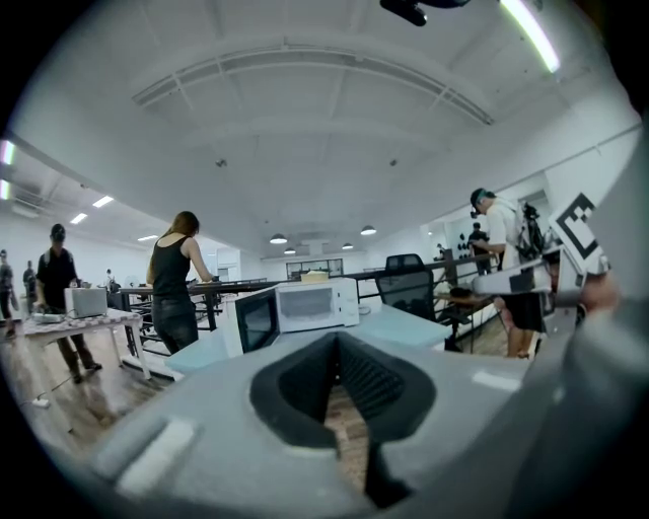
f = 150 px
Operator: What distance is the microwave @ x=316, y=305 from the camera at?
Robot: Estimated at 0.87 m.
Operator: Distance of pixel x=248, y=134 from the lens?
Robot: Estimated at 2.13 m.
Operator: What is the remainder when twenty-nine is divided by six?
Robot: Five
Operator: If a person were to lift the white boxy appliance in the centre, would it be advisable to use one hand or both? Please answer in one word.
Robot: Both
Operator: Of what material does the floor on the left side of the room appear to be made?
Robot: Wood or wood-look planks
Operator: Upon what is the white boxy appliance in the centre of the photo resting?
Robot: A pale blue tabletop
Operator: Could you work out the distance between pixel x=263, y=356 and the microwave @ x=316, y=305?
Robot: roughly 0.83 m
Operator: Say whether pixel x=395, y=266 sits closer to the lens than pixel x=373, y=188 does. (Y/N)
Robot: Y
